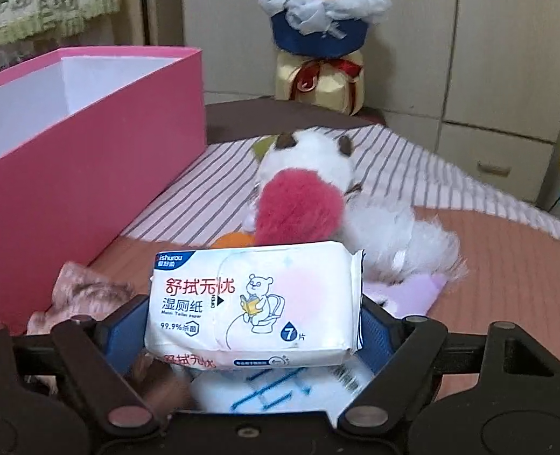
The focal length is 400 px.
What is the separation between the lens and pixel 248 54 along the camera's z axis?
0.978 m

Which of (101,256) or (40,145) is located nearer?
(40,145)

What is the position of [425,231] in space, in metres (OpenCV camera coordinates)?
(0.087, 0.003, 0.229)

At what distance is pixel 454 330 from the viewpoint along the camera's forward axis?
23.6cm

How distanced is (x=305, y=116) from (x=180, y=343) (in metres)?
0.447

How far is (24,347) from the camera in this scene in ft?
0.253

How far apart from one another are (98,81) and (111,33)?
89.3 centimetres

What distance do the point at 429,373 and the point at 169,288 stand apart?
91 mm

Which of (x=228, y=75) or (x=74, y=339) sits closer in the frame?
(x=74, y=339)

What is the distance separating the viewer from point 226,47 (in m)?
0.980

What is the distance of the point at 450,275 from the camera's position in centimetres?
23.6

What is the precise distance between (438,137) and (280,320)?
99.0cm

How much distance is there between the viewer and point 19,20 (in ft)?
2.486

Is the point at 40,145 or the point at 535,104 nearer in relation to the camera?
the point at 40,145

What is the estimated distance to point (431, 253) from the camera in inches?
8.90

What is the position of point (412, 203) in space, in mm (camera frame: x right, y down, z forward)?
(120, -21, 351)

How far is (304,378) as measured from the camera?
165 mm
